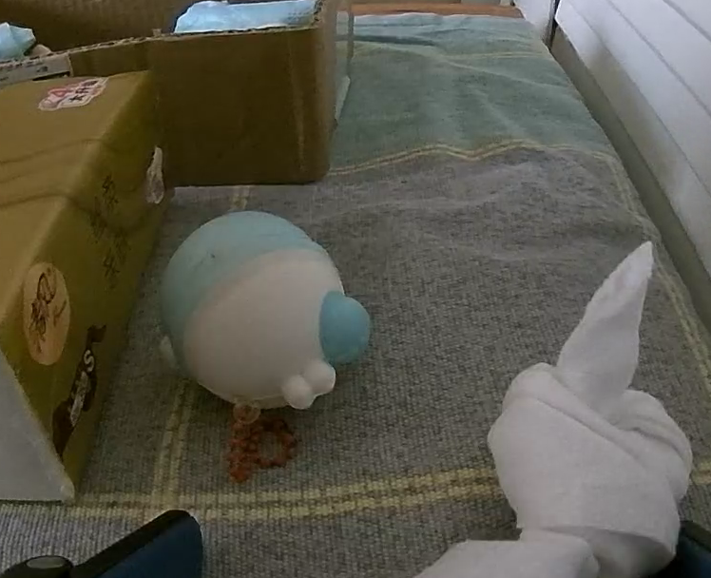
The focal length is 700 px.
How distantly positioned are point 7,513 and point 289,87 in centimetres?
16.3

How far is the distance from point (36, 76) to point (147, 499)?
165 millimetres

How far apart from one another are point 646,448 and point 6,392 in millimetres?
127

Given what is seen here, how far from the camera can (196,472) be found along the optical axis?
166 millimetres

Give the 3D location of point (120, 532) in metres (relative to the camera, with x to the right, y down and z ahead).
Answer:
(-0.057, 0.056, 0.153)

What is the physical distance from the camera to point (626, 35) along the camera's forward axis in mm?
311

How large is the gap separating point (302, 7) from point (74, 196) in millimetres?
180

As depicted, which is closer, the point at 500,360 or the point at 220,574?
the point at 220,574

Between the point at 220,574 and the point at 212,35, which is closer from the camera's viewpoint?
the point at 220,574

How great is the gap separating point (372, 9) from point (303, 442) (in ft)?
1.152

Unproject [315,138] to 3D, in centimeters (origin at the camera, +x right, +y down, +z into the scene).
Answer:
(-1.5, -5.5, 25.4)

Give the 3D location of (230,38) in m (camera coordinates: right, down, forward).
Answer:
(-0.043, -0.085, 0.226)

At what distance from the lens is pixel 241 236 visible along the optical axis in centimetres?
16.8

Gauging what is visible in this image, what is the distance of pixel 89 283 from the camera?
0.176 m

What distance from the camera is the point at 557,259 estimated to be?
0.215 metres

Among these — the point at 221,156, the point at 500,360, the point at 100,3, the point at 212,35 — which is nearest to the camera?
the point at 500,360

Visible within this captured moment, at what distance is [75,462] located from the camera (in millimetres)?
159

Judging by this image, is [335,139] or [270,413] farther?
[335,139]

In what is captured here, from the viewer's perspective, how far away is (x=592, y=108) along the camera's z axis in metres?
0.367

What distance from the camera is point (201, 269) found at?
6.52 inches

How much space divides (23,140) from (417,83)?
19.9cm

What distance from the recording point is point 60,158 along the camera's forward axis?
0.575 ft

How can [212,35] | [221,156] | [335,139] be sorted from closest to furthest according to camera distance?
[212,35], [221,156], [335,139]
